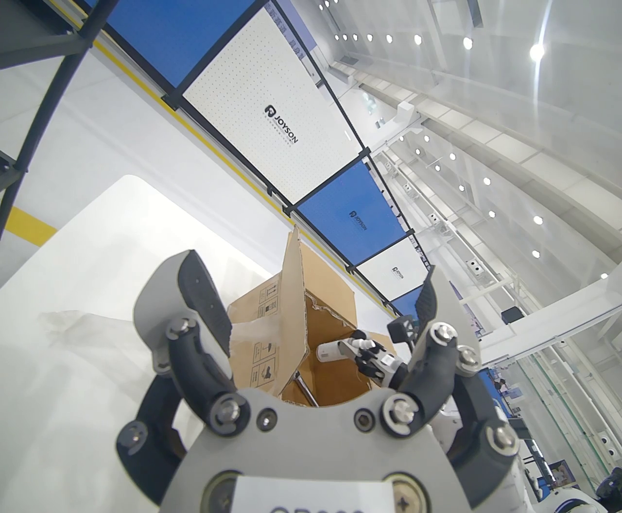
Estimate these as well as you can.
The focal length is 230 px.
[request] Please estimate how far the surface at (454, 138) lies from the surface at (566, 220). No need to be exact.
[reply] Estimated: 348 cm.
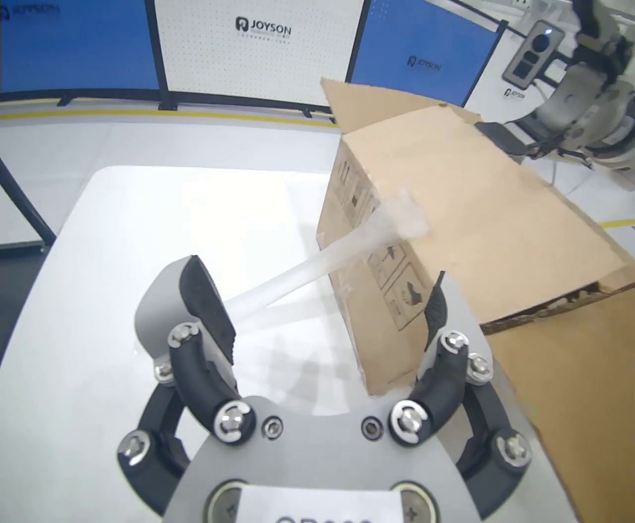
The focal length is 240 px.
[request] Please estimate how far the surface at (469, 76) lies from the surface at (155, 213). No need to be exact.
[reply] Estimated: 309 cm.
